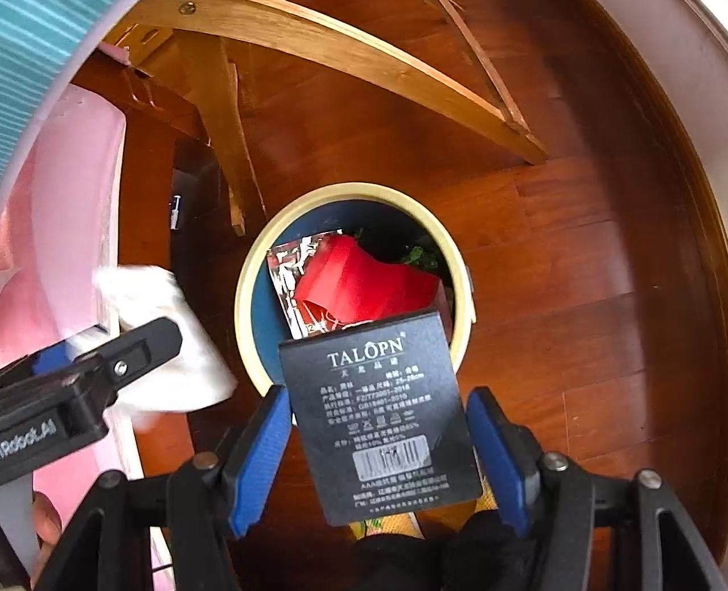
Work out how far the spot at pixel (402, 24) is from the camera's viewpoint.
0.596 meters
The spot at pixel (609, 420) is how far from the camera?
0.416 meters
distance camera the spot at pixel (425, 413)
0.115 meters
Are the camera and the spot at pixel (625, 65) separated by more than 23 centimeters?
Yes
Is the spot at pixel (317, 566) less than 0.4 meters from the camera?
No
